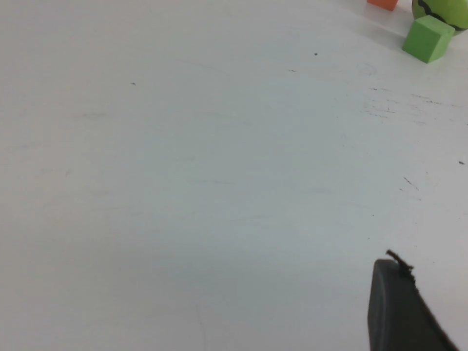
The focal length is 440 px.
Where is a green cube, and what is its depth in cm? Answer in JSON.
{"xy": [430, 34], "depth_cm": 45.9}
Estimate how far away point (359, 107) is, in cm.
38.2
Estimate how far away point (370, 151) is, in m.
0.340
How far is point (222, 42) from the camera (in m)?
0.418
